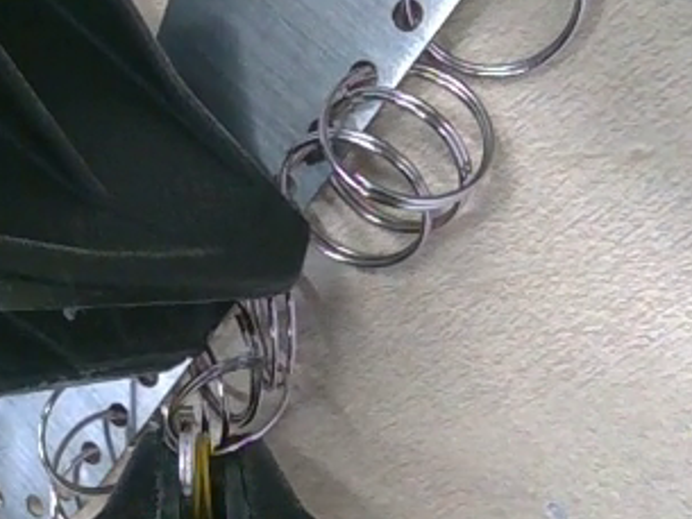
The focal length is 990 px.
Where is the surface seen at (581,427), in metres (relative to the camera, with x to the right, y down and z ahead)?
(0.032, 0.023, 0.142)

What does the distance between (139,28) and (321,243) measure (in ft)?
0.15

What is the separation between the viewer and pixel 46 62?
0.11 m

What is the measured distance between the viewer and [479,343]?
0.474 feet

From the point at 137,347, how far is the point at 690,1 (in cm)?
8.3

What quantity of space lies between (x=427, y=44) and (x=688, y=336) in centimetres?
5.2

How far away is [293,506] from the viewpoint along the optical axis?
10.5 centimetres

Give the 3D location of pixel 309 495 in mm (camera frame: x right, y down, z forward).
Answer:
(-6, 38, 159)

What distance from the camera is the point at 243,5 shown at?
5.72 inches

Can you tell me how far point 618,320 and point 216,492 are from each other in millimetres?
61

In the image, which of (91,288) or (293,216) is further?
(293,216)

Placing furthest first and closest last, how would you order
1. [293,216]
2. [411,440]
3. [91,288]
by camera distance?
[411,440]
[293,216]
[91,288]

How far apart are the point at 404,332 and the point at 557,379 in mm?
22

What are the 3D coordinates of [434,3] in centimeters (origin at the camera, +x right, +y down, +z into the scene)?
(1.2, -3.5, 13.6)

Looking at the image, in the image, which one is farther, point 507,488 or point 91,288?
point 507,488

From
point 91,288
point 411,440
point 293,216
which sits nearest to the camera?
point 91,288

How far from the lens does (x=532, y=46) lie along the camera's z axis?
0.438 feet

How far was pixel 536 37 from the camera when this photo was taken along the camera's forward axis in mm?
133

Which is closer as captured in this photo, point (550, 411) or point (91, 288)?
point (91, 288)

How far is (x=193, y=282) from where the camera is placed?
11.2 cm

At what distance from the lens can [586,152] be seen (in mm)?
134

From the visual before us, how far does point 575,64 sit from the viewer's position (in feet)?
0.43
